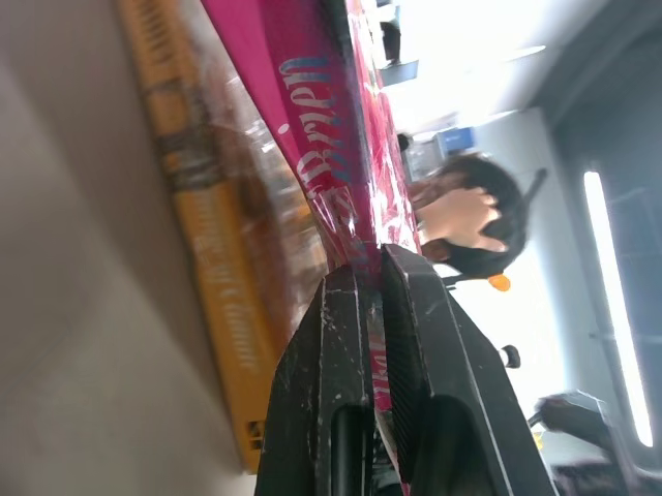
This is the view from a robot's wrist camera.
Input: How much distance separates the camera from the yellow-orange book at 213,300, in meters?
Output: 0.168 meters
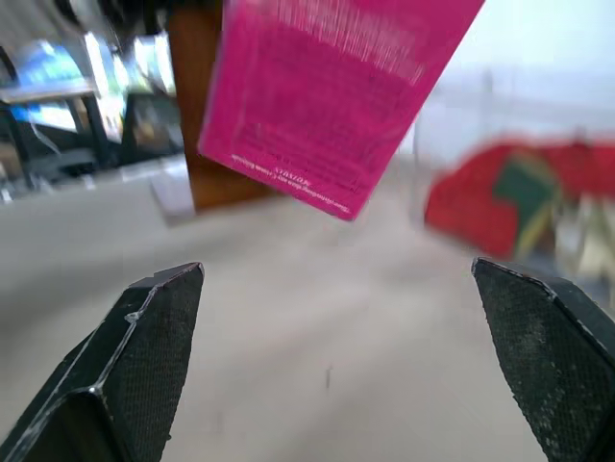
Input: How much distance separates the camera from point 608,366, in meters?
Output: 0.057 meters
